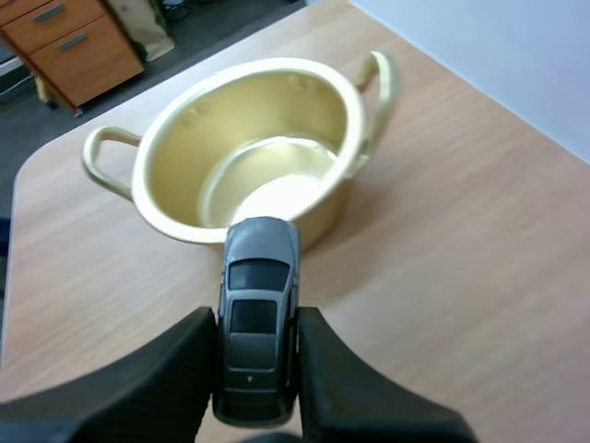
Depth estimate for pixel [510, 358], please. roughly 192 mm
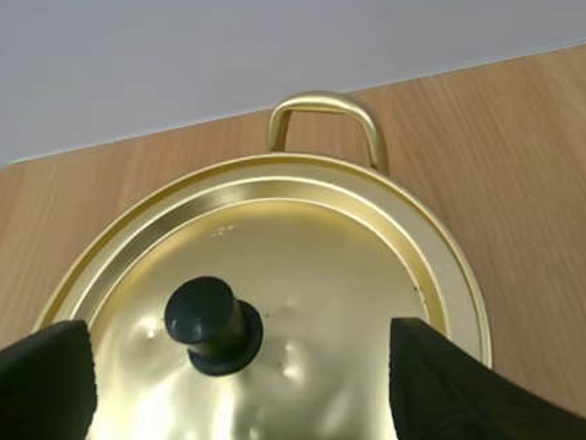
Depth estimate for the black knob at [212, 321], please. roughly 162 mm
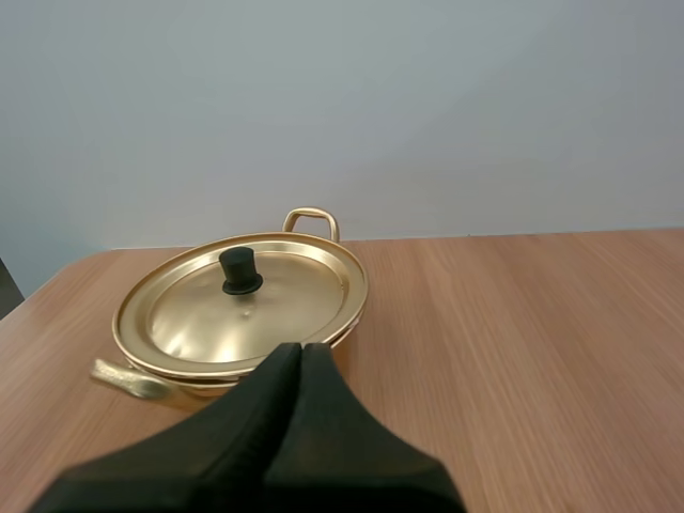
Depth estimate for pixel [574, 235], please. roughly 477 mm
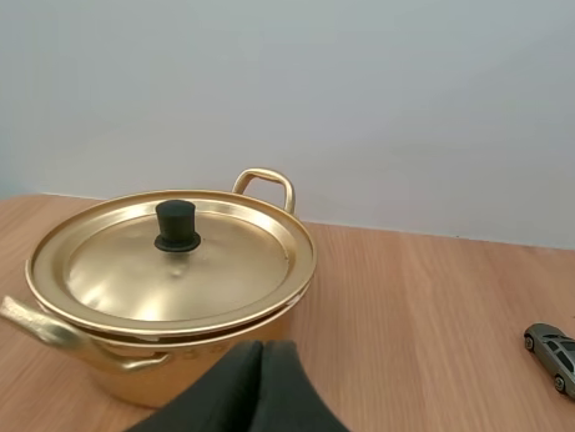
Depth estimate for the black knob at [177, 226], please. roughly 283 mm
